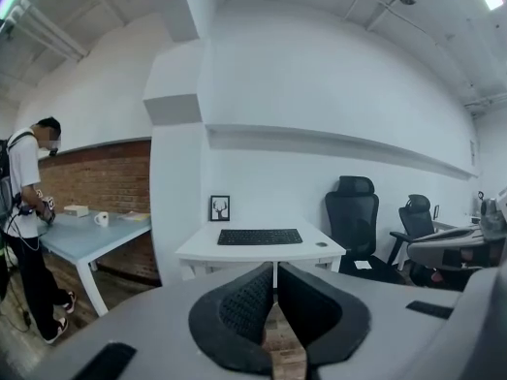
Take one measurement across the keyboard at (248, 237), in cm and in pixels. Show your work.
Actual size ≈ 43.8 cm
Opposite edges: (219, 237), (301, 237)
Size in the image = 301 - 219 = 82 px
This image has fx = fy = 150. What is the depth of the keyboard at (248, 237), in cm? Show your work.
Distance from the camera = focal length × actual size / size in the image = 150 × 43.8 / 82 = 80.1 cm
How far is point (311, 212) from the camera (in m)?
1.238
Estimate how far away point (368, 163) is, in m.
1.307
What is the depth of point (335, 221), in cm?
114.5
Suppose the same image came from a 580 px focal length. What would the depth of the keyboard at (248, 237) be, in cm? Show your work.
Distance from the camera = focal length × actual size / size in the image = 580 × 43.8 / 82 = 309.8 cm
